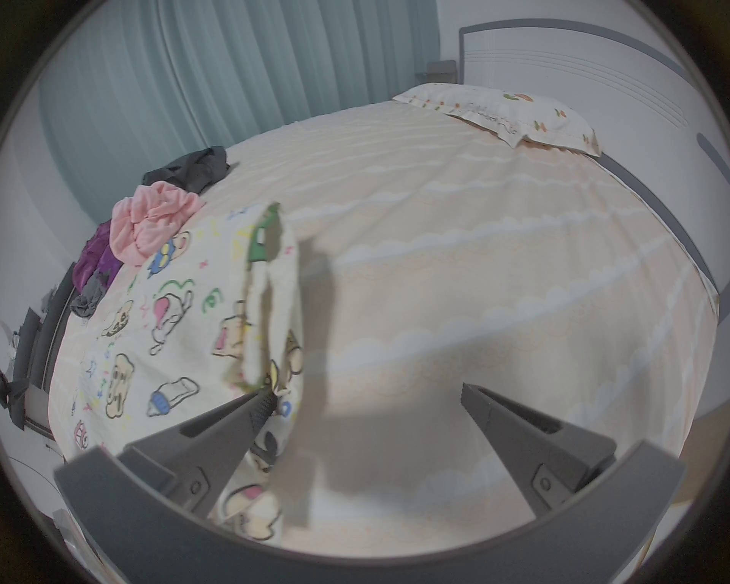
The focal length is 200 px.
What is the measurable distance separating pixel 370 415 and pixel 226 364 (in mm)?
80

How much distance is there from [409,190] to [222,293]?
0.196 metres

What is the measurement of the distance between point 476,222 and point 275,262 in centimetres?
16.4

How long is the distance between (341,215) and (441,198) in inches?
4.01

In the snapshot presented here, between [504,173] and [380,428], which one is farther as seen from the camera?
[504,173]

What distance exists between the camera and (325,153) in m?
0.318

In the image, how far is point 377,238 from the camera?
0.159 m

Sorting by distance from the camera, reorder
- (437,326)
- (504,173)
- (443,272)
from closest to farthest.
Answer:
(437,326) → (443,272) → (504,173)

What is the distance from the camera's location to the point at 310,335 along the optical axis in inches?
4.69

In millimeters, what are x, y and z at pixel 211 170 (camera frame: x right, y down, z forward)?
(-381, -303, 360)

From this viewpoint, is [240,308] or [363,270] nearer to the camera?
[240,308]

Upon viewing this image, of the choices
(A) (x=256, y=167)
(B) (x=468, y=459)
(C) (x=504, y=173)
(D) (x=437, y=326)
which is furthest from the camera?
(A) (x=256, y=167)

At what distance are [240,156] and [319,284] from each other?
2.360 feet

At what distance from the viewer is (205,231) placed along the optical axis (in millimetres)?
122

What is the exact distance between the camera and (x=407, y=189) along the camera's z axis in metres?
0.196

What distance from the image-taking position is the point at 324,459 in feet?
0.257

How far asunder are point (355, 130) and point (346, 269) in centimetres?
46.7

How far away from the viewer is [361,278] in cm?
13.9

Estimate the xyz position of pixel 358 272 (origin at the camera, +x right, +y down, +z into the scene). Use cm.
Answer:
(-0.5, -1.4, 14.2)

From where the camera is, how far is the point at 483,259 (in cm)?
13.3

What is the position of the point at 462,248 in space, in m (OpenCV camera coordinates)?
(0.075, -0.034, 0.141)

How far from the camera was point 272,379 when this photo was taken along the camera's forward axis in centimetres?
8.0
